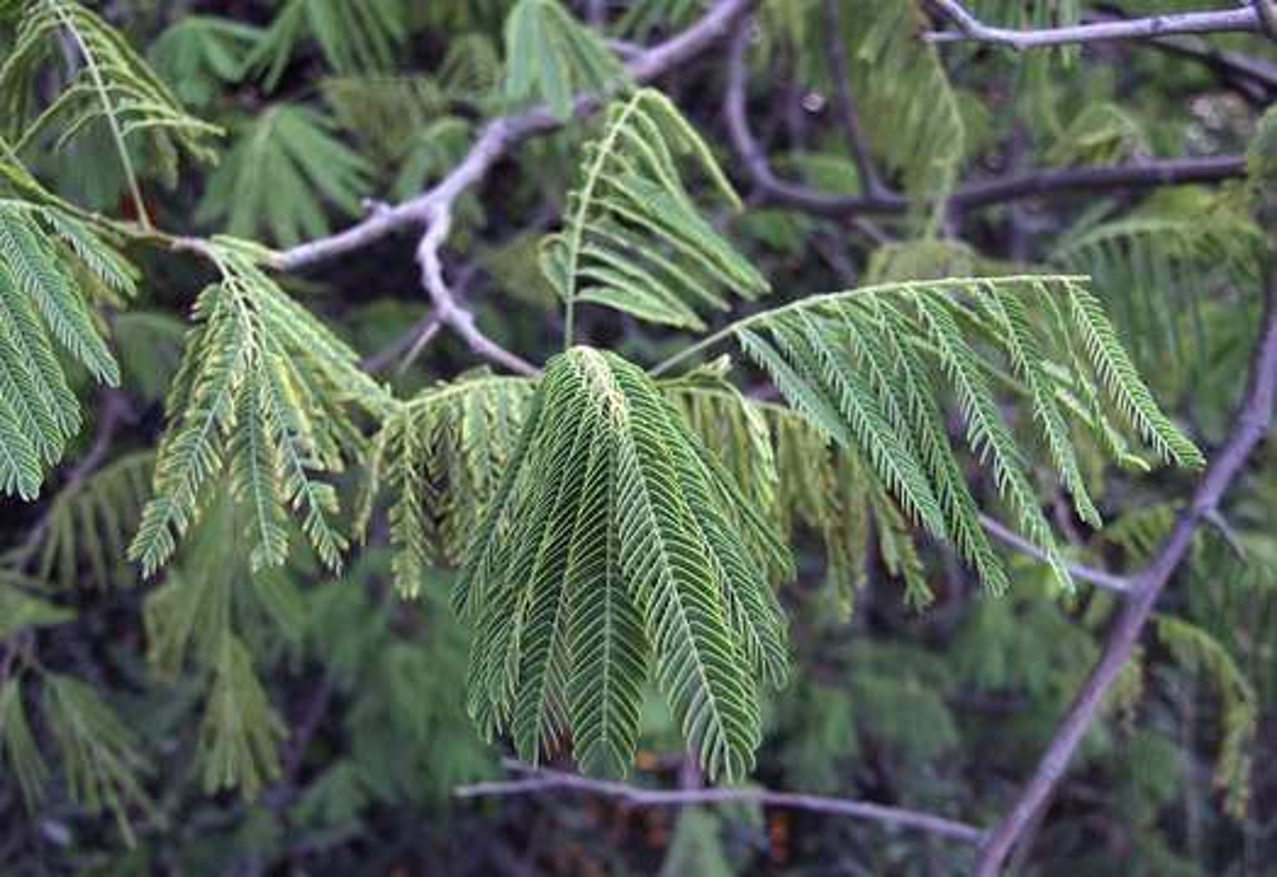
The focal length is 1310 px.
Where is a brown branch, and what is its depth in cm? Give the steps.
Position in the image: (717, 795)
Opposite edges: (454, 790), (980, 834)
Size in pixels = sqrt((980 - 454)^2 + (834 - 790)^2) = 528 px
True size: about 17.7 cm
Depth = focal length * true size / size in pixels = 1310 * 17.7 / 528 = 43.9 cm
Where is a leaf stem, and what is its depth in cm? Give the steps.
Position in the image: (841, 295)
Opposite edges: (651, 373), (1085, 276)
Size in pixels = sqrt((1085 - 651)^2 + (373 - 276)^2) = 445 px
True size: about 10.4 cm
Depth = focal length * true size / size in pixels = 1310 * 10.4 / 445 = 30.6 cm
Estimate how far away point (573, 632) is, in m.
0.25
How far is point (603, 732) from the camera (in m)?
0.24
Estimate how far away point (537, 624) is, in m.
0.25
